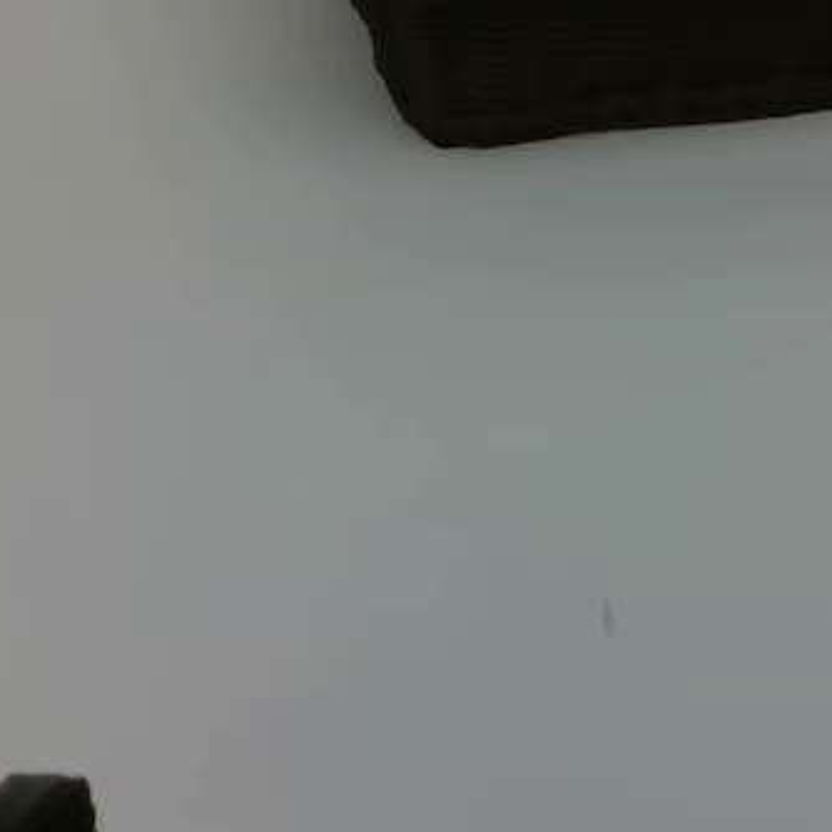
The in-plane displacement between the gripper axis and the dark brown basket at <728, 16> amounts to 61 mm to the right and 11 mm up.
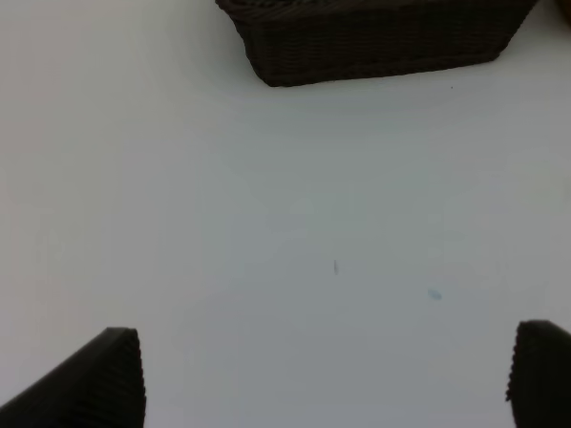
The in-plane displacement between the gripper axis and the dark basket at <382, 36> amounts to 61 mm to the right and 11 mm up.
